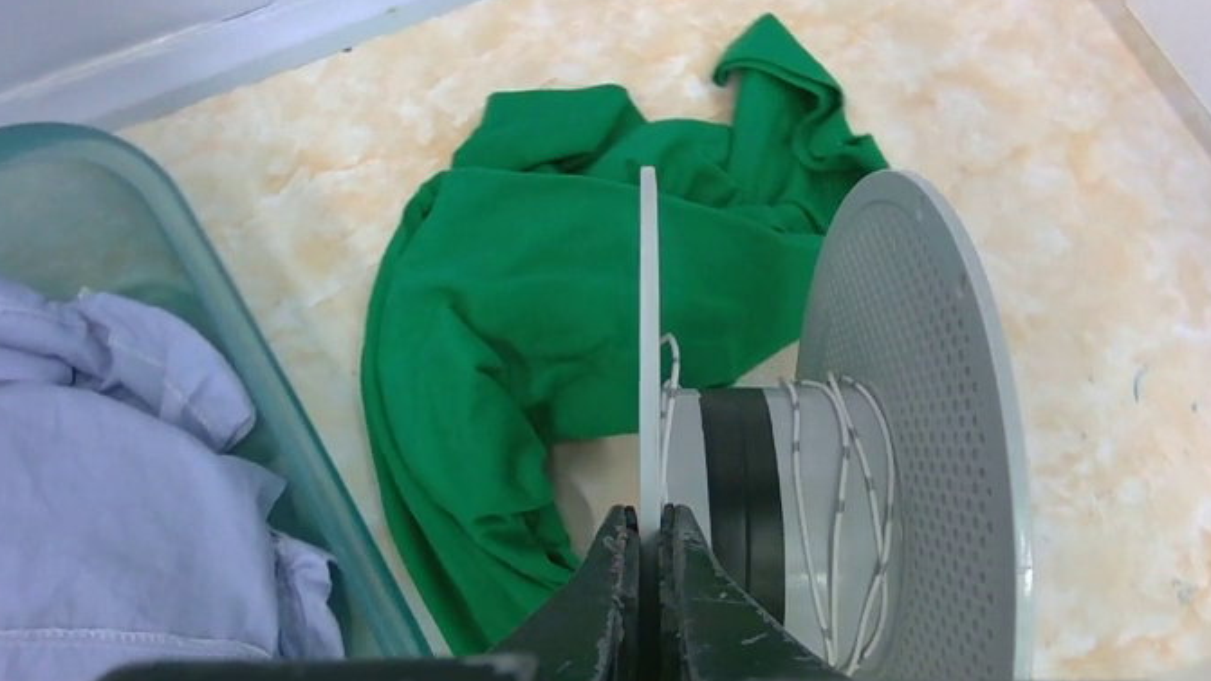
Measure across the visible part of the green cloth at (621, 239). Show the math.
Actual size ≈ 29.7 cm
Edge pixels: (381, 492), (803, 49)
Size in pixels = sqrt((803 - 381)^2 + (492 - 49)^2) = 612 px
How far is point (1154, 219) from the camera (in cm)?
39.6
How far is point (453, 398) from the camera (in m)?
0.31
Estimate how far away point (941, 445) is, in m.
0.16
